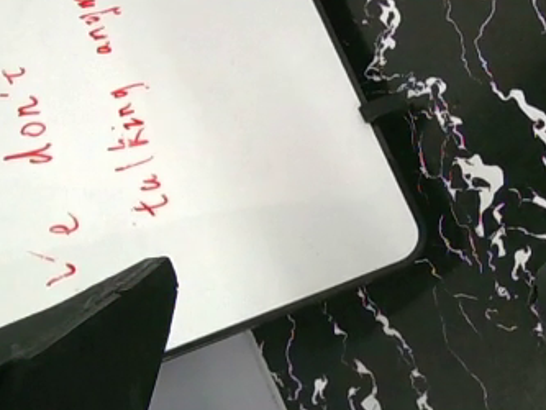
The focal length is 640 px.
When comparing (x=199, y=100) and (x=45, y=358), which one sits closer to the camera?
(x=45, y=358)

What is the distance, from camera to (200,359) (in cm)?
53.0

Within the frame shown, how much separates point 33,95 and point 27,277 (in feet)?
0.445

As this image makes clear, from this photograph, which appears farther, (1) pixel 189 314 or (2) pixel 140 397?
(1) pixel 189 314

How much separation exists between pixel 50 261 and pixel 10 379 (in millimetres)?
364

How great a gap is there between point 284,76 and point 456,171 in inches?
5.66

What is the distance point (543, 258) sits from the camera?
0.400 m

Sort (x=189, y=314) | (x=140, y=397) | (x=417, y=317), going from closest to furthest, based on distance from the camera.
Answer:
(x=140, y=397) → (x=189, y=314) → (x=417, y=317)

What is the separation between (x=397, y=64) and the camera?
0.478 metres

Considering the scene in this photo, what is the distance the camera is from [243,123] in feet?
1.515

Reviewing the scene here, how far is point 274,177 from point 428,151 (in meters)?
0.114

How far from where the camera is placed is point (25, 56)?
49.6 centimetres

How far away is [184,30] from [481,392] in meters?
0.341

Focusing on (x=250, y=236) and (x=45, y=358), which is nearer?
(x=45, y=358)

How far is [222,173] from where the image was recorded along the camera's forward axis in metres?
0.449

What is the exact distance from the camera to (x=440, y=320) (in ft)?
1.455

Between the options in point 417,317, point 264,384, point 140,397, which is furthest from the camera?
point 264,384

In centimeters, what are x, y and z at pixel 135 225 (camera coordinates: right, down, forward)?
(-9.0, 1.3, 44.1)

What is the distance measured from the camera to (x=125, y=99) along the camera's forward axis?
0.477m

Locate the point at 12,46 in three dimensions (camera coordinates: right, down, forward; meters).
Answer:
(-0.191, -0.118, 0.500)

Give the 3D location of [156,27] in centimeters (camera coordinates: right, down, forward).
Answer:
(-8.7, -13.5, 49.8)

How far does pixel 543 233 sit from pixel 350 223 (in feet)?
0.421

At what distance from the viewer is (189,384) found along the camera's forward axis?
515 millimetres
